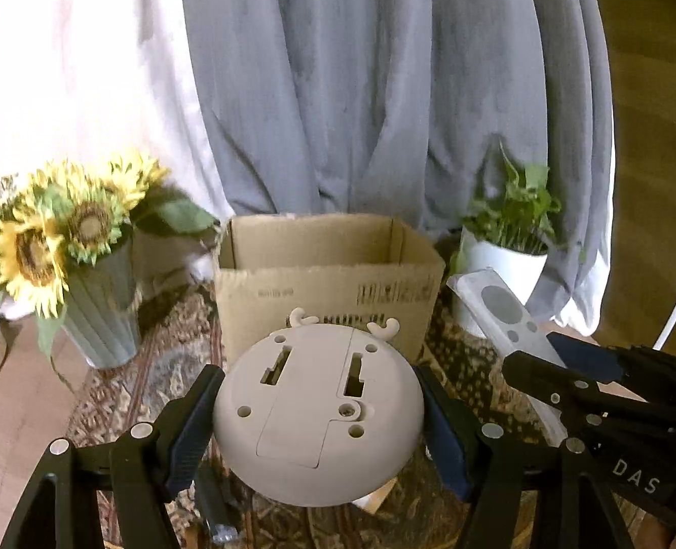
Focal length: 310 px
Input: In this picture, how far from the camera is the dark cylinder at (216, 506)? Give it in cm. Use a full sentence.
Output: Relative to the camera, the dark cylinder at (216, 506) sits at a depth of 18.2 centimeters.
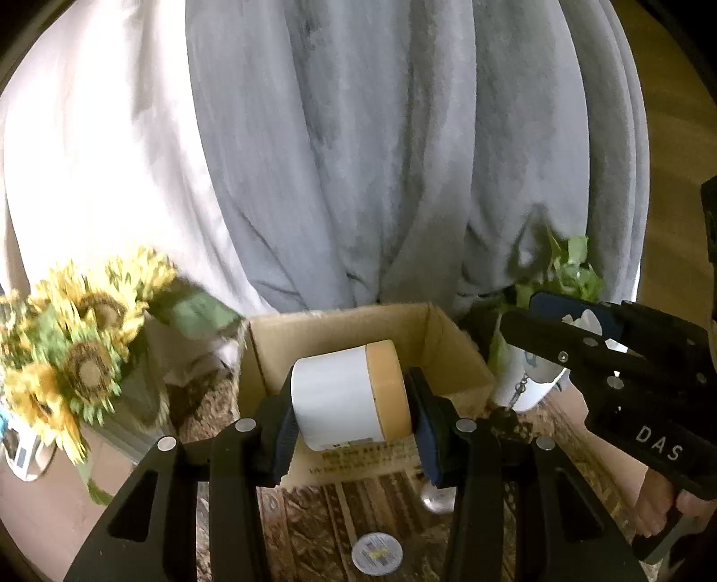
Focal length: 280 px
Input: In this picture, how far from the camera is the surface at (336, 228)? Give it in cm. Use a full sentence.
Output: Relative to the camera, the surface at (336, 228) sits at a depth of 31.9 centimeters.
